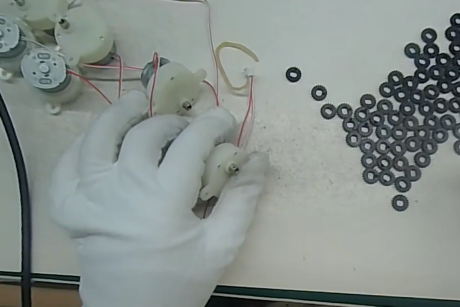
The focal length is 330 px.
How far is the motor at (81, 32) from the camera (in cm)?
21.6
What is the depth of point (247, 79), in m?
0.225
